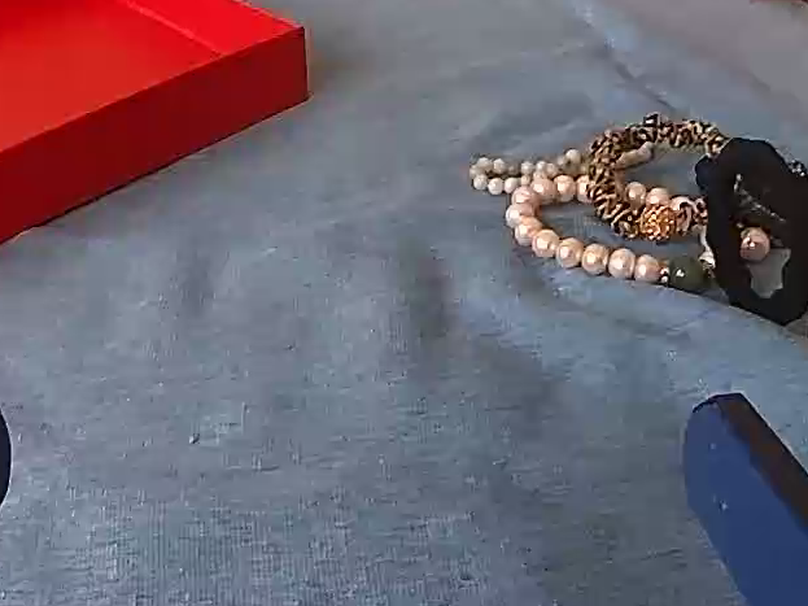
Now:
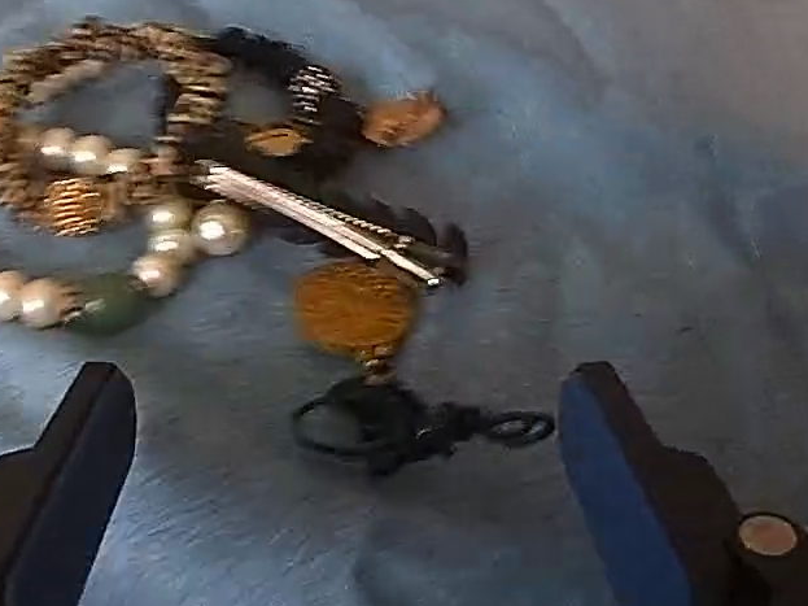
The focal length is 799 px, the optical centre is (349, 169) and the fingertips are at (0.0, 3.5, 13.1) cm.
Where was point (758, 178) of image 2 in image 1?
out of view
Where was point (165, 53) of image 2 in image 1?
[705, 142]
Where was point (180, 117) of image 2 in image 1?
[722, 180]
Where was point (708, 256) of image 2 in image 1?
out of view
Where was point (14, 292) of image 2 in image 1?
[628, 263]
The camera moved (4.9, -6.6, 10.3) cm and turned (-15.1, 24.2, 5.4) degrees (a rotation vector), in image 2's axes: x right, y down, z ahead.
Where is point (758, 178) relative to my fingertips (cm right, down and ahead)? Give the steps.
Match in image 1: out of view, so can't triangulate
Depth by eye ~ 20.5 cm
Right of the camera ~ 11.6 cm
Down from the camera ~ 0.3 cm
Offset = (right, down, depth) - fingertips = (11.6, 0.3, 20.5) - (0.0, 3.5, 13.1) = (11.6, -3.2, 7.4) cm
Between the fingers? no
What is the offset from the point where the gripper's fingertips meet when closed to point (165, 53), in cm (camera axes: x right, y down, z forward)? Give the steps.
Match in image 1: (705, 142)
Lens distortion: too large to triangulate
Depth by eye ~ 18.9 cm
Right of the camera ~ -4.5 cm
Down from the camera ~ -2.8 cm
Offset = (right, down, depth) - fingertips = (-4.5, -2.8, 18.9) - (0.0, 3.5, 13.1) = (-4.5, -6.3, 5.8) cm
Between the fingers? no
